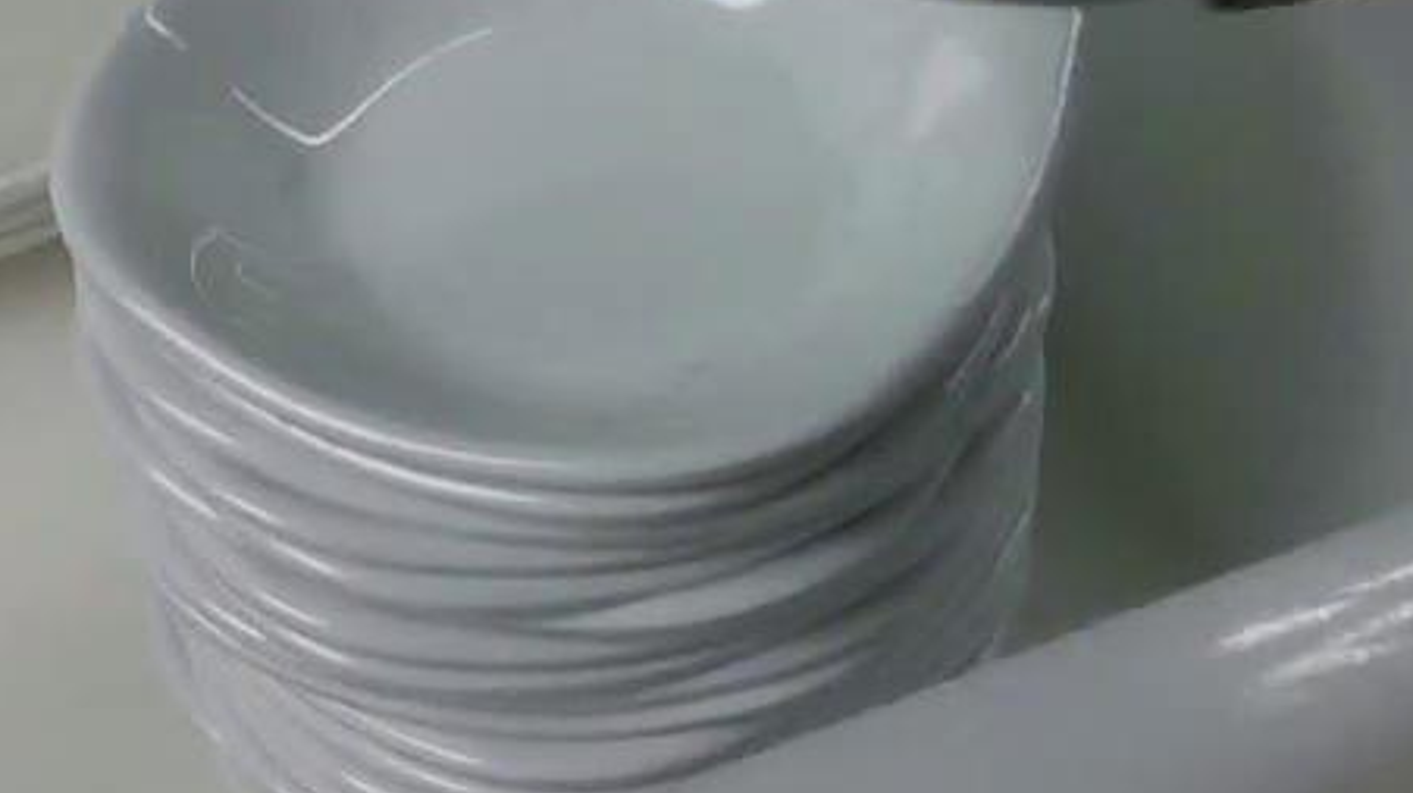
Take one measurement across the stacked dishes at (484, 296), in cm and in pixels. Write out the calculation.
Physical span ~ 12.5 cm
Endpoints: (103, 393), (1057, 152)
Span in pixels = sqrt((1057 - 103)**2 + (393 - 152)**2) = 984 px
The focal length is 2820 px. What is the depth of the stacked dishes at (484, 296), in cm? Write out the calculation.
Depth = focal length * physical span / span in pixels = 2820 * 12.5 / 984 = 35.8 cm
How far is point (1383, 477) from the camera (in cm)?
42.9
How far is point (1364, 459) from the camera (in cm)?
43.3
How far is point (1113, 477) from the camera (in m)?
0.505
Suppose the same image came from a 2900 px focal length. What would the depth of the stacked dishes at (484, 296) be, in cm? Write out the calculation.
Depth = focal length * physical span / span in pixels = 2900 * 12.5 / 984 = 36.8 cm
